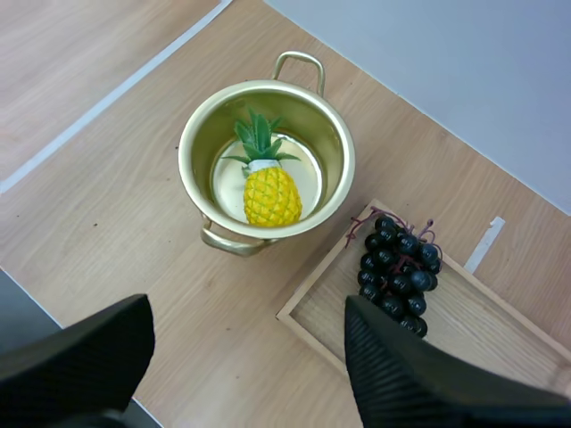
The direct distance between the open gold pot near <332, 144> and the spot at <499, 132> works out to 20.9 cm.
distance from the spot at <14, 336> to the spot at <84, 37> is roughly 35.9 cm
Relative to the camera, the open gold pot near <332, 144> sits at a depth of 35.7 cm.
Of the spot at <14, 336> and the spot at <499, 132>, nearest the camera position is the spot at <14, 336>.
